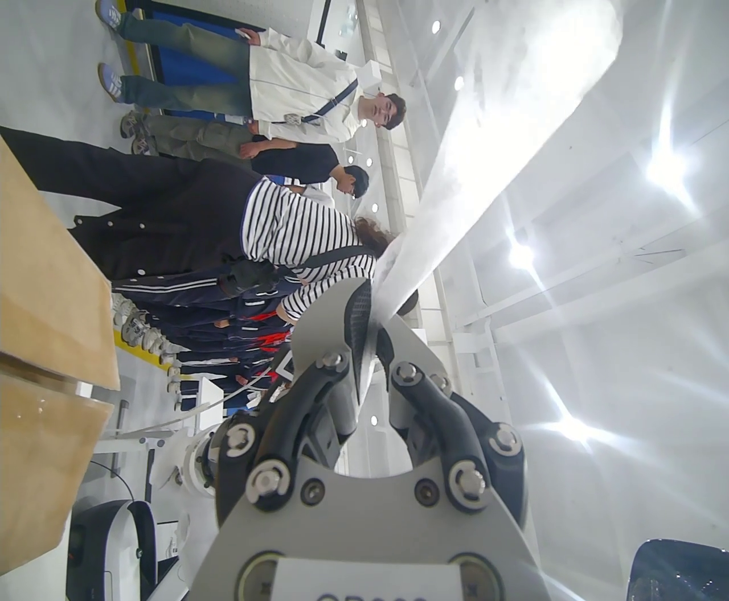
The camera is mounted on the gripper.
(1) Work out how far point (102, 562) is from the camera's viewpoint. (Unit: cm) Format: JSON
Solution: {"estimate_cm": 102}
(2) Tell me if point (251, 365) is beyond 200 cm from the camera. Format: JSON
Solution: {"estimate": true}
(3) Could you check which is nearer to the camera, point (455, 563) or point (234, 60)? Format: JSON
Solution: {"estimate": "point (455, 563)"}
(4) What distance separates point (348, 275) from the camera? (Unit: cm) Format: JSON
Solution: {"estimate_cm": 84}
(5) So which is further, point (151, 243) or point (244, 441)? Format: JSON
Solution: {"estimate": "point (151, 243)"}
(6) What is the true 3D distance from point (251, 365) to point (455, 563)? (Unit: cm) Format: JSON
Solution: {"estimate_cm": 308}
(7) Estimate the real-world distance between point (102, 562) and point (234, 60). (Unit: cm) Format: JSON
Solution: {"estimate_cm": 251}
